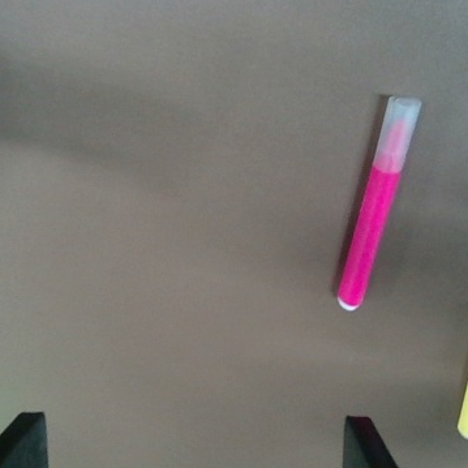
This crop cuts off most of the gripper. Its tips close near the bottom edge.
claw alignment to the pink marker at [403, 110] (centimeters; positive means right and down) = [9.5, -12.5]
